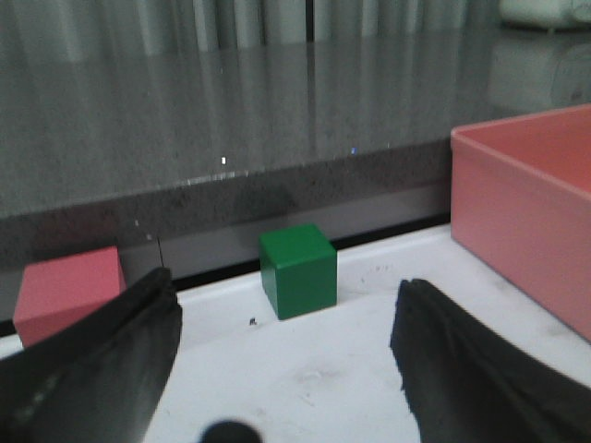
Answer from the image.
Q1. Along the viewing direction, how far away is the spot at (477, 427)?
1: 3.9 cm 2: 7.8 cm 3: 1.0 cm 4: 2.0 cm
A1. 2

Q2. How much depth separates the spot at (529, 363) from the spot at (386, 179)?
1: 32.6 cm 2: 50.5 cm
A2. 1

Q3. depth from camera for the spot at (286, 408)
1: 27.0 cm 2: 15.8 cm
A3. 1

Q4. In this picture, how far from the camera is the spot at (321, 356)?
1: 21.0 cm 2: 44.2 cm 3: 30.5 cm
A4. 3

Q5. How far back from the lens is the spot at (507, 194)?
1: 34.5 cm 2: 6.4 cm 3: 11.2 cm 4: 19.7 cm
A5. 1

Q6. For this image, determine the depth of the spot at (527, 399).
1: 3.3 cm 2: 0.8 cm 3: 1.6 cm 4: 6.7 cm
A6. 4

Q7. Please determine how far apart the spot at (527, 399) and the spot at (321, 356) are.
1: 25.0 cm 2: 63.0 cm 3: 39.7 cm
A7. 1

